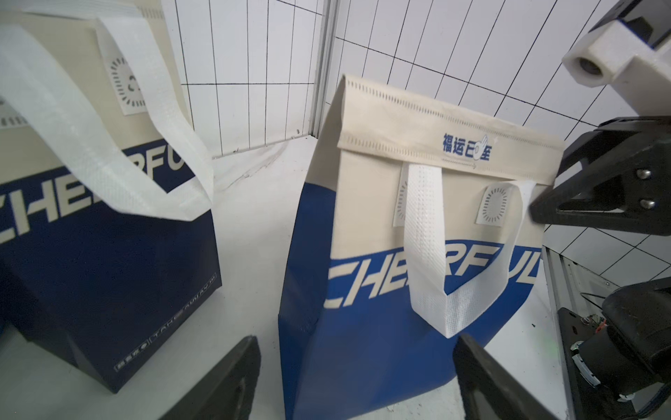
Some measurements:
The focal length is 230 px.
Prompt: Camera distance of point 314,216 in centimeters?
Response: 12.8

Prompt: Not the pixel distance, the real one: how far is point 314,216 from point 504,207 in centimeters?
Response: 13.3

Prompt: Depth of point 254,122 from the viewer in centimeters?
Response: 61.5

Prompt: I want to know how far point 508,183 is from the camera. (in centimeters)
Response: 16.2

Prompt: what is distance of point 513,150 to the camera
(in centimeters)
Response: 15.6

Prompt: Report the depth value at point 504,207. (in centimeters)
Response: 16.6

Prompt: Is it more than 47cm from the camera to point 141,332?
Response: No

